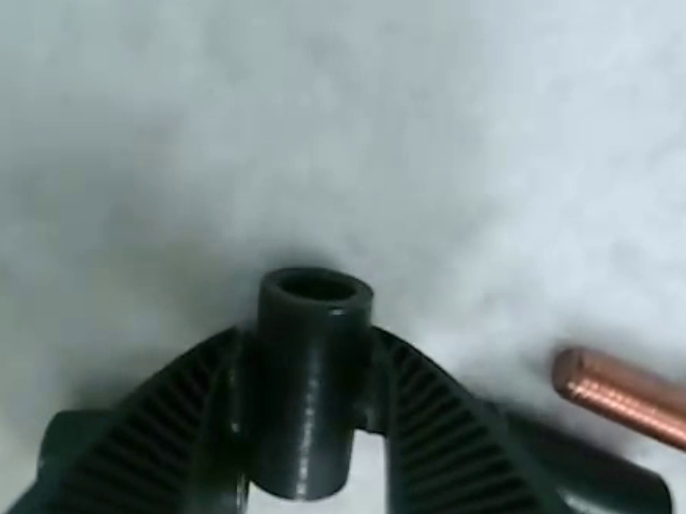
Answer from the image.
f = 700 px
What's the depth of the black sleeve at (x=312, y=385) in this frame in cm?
10.8 cm

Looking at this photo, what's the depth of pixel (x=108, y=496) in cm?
8.6 cm

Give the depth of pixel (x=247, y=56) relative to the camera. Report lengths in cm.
10.7 cm

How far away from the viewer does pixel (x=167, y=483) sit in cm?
8.9 cm

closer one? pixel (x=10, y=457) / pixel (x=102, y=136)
pixel (x=102, y=136)

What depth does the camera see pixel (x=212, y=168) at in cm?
11.3 cm

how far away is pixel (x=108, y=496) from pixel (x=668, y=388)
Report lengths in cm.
9.0 cm

